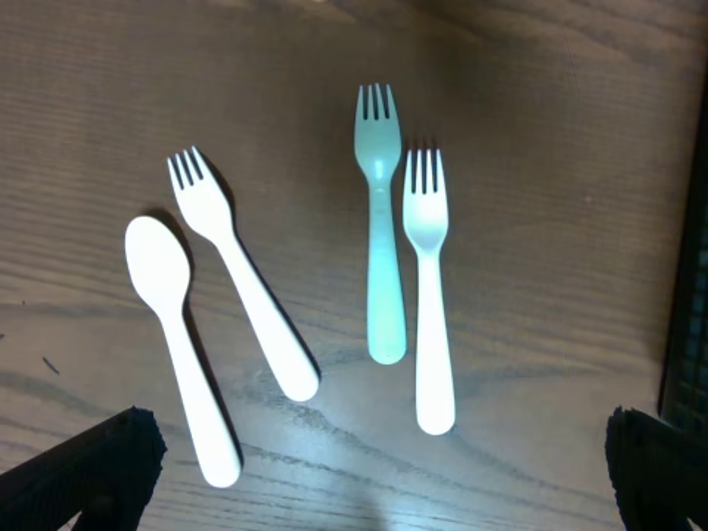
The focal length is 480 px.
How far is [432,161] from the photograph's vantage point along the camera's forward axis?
10.81 inches

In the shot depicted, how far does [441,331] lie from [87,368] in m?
0.21

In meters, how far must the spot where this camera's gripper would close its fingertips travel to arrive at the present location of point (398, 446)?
0.20

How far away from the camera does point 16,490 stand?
6.4 cm

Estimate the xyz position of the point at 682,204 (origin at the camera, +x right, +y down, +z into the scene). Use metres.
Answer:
(0.193, -0.036, 0.270)

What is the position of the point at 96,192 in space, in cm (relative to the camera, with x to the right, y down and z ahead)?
(-14.9, -4.2, 28.4)

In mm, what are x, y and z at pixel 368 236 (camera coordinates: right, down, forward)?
(8, -17, 278)

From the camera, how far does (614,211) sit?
0.27 m

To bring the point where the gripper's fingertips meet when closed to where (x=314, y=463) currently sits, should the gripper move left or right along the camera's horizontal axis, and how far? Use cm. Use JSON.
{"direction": "left", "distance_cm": 2.7}

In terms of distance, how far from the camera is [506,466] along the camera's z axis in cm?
27.7

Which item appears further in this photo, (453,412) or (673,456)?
(453,412)

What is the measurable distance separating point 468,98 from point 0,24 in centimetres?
27.4

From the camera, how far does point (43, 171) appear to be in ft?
0.94

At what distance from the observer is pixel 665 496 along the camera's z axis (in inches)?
2.94

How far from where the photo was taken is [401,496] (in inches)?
11.02

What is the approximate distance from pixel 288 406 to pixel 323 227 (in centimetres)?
10.6

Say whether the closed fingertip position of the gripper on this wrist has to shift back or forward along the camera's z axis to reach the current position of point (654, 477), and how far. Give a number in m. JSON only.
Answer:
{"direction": "back", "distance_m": 0.018}

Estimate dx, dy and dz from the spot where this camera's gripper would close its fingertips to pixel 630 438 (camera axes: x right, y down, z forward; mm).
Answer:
(46, -2, -11)

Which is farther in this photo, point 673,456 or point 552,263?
point 552,263

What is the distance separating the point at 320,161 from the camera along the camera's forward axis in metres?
0.28

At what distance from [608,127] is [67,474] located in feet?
0.97

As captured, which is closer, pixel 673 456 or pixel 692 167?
pixel 673 456

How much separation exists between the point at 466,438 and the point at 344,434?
7.2 cm

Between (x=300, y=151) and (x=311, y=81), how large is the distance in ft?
0.13

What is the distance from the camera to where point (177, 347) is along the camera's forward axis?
11.04 inches
